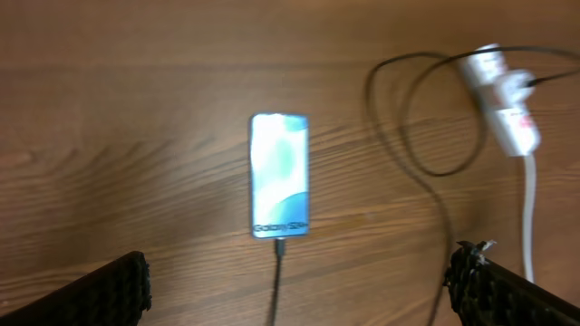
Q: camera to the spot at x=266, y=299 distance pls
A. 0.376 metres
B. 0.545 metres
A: A.
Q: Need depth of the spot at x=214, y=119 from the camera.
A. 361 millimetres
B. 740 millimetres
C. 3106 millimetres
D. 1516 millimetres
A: A.
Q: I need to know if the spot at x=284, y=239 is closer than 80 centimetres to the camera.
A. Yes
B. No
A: A.
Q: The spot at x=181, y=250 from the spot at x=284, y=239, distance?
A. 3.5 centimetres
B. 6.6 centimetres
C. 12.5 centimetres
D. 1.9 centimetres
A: C.
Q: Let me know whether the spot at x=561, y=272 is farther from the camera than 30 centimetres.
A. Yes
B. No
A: A.
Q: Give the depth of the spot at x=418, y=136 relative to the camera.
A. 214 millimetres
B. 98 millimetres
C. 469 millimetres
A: C.
